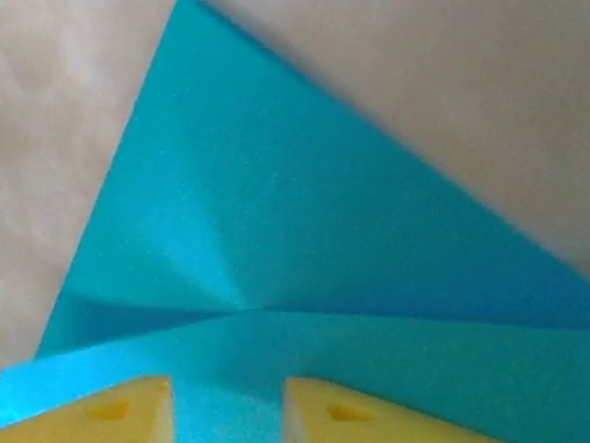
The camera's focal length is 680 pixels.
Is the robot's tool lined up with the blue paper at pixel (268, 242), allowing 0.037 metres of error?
Yes.
